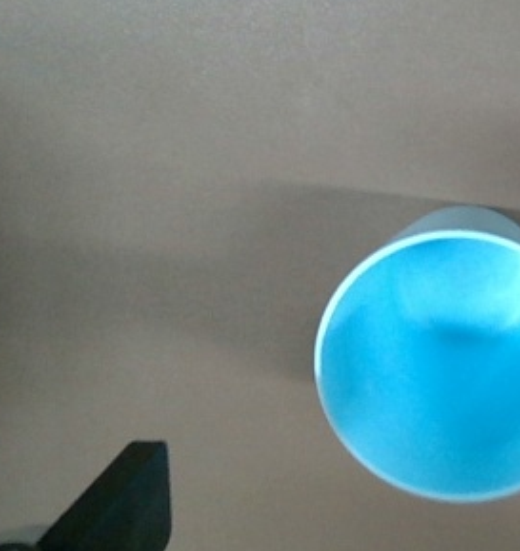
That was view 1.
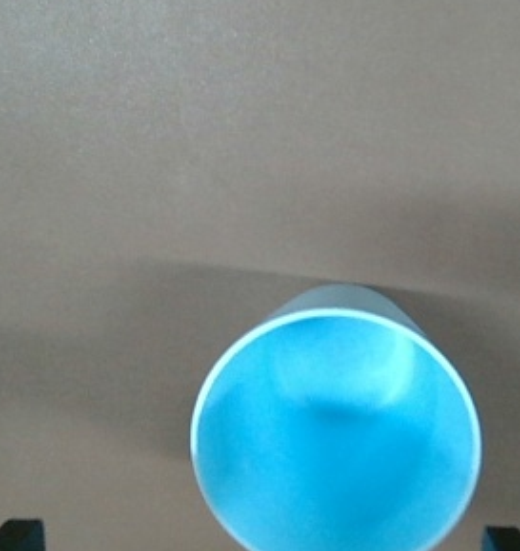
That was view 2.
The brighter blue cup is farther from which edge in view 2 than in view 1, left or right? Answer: right
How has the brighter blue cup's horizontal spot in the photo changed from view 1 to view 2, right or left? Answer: left
